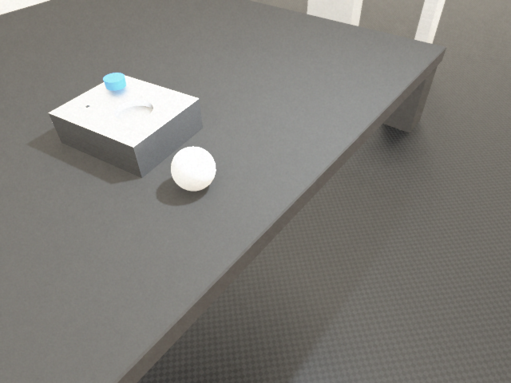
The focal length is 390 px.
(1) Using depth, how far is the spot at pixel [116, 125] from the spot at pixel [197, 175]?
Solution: approximately 0.135 m
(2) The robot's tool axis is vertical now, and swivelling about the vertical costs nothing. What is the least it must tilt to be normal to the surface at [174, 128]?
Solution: approximately 90°
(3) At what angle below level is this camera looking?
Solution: approximately 43°
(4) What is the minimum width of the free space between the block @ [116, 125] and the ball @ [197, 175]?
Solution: approximately 0.041 m
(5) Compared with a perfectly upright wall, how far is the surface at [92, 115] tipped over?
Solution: approximately 90°
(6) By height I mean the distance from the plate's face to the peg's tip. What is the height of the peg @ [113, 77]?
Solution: approximately 0.012 m
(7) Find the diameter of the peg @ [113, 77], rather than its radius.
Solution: approximately 0.030 m
